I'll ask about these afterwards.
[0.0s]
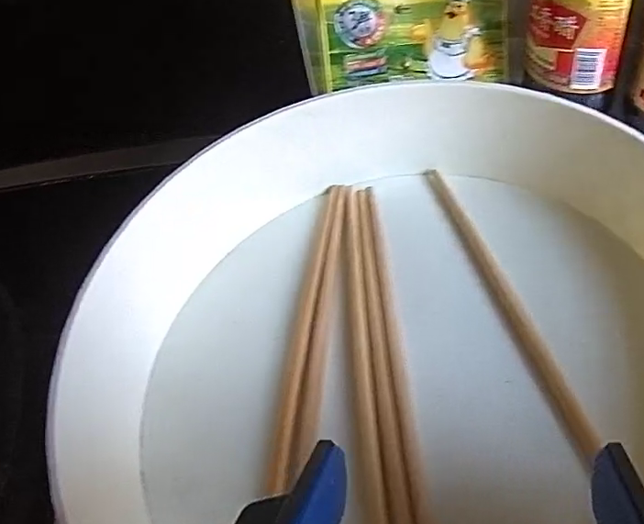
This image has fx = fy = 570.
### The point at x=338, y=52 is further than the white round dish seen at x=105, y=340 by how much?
137 mm

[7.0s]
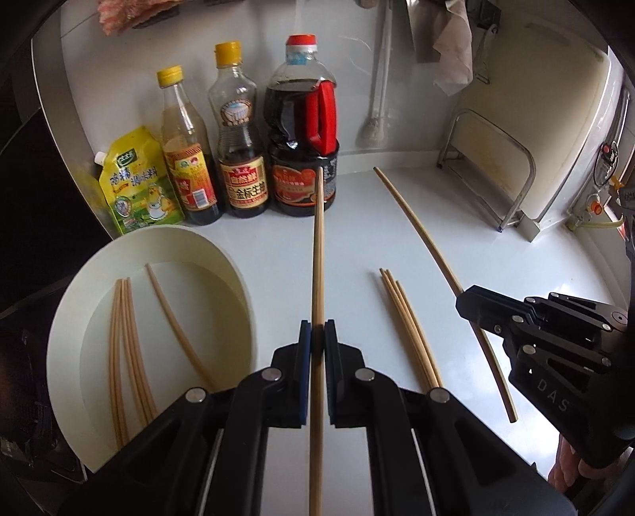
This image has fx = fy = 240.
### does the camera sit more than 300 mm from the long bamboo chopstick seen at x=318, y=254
nope

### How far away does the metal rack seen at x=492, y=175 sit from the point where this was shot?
352 mm

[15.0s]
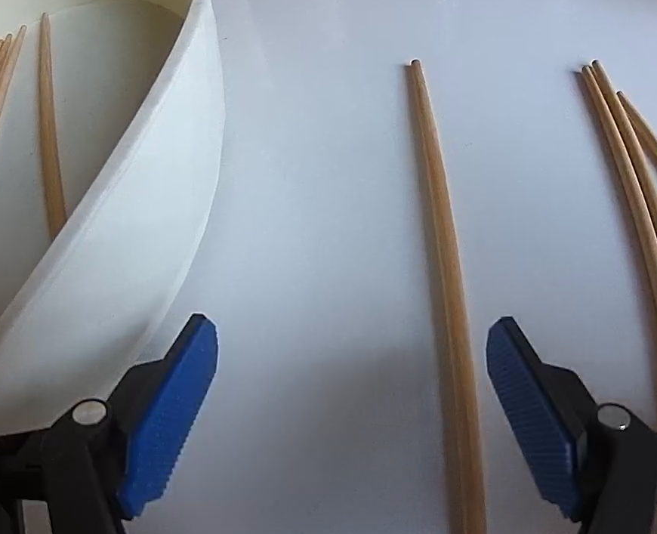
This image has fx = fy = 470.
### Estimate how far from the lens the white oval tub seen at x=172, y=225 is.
125 mm

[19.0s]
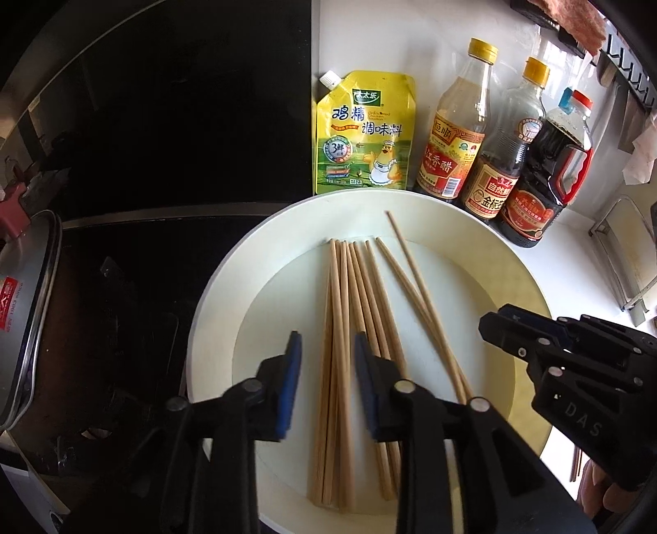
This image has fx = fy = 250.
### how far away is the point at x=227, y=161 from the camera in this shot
253 mm

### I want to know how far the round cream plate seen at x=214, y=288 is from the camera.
163 mm

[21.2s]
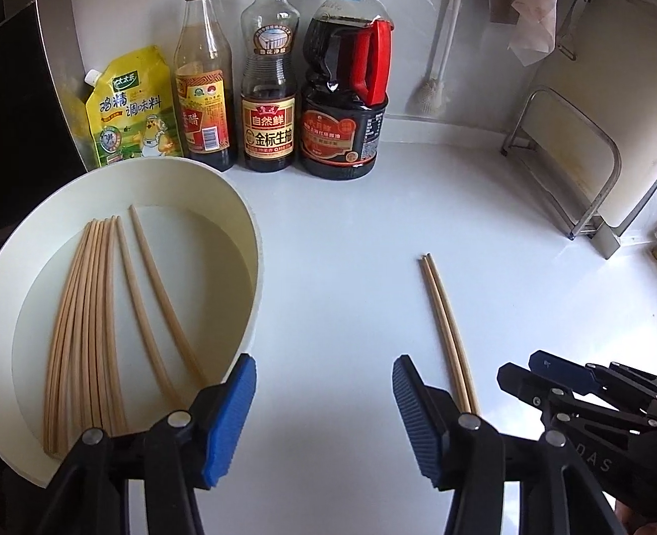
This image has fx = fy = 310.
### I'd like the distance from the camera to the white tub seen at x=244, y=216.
222 mm

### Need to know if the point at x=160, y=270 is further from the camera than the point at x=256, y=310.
yep

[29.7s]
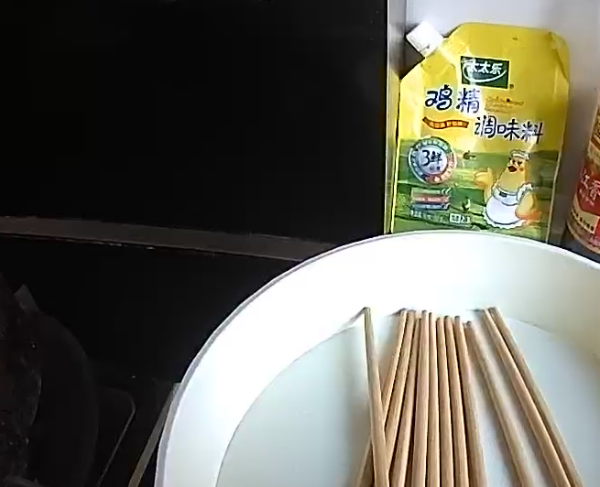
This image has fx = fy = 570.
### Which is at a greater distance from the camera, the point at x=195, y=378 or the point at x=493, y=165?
the point at x=493, y=165

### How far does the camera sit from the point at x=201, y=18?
337 mm

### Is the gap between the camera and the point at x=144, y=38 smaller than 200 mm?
nope

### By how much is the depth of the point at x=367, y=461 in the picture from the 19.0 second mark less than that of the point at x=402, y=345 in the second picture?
106 mm

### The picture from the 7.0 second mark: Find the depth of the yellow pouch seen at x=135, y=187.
293 mm

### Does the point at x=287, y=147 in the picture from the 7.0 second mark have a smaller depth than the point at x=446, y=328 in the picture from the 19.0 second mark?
nope

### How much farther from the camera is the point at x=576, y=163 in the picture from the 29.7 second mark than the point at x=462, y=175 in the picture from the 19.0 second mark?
130 mm

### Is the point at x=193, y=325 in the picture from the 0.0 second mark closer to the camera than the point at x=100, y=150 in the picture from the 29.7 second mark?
yep

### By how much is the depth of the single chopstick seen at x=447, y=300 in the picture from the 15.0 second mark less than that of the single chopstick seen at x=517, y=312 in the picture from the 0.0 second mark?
88 mm

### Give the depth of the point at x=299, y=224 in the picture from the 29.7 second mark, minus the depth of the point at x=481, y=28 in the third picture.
218 mm

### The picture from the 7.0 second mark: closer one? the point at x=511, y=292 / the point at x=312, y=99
the point at x=312, y=99

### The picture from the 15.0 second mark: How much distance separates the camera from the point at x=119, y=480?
70 mm

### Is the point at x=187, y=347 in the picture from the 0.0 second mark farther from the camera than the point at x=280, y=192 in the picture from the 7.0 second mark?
nope

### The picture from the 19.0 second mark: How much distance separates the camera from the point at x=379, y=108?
259 mm

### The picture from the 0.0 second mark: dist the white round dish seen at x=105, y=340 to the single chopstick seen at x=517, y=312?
187 mm

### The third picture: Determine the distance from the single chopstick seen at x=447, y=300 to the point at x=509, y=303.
22 mm

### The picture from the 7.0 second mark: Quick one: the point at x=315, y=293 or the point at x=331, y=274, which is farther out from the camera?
the point at x=331, y=274

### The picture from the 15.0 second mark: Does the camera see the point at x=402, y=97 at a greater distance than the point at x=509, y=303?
yep

